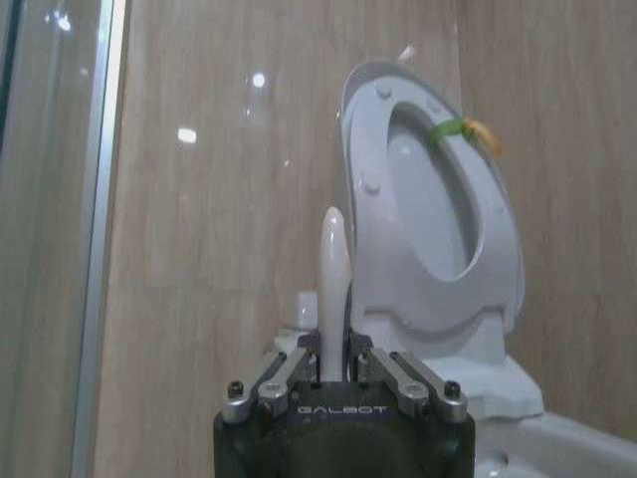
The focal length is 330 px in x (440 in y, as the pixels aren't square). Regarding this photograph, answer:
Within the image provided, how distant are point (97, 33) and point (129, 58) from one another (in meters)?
0.066

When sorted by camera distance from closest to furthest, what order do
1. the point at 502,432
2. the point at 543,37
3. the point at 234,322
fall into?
1. the point at 502,432
2. the point at 234,322
3. the point at 543,37

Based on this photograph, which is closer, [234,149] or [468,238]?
[468,238]

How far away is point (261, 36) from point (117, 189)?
47.1 cm

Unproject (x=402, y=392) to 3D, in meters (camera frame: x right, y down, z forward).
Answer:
(0.031, 0.044, 0.123)

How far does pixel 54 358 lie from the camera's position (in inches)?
21.58

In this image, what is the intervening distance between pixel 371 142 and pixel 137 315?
0.534m

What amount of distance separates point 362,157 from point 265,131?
1.149ft

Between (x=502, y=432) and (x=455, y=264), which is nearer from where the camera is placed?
(x=502, y=432)

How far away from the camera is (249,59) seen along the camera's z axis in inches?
33.19

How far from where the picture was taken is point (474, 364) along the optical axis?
2.038ft

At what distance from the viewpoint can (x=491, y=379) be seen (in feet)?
1.974

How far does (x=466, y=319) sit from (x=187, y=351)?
1.880 ft

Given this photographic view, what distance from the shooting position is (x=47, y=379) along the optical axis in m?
0.536

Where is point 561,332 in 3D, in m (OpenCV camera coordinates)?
(0.639, 0.184, 0.837)

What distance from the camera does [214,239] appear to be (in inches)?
29.09

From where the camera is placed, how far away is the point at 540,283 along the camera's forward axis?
89.6cm

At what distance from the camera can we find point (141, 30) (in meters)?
0.733

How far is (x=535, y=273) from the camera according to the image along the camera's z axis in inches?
35.81

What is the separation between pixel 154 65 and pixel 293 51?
362 mm

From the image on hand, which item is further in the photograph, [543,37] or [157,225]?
[543,37]

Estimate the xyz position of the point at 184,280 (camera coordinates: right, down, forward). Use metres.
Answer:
(-0.297, 0.067, 0.698)

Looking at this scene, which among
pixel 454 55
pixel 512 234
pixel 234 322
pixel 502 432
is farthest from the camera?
pixel 454 55
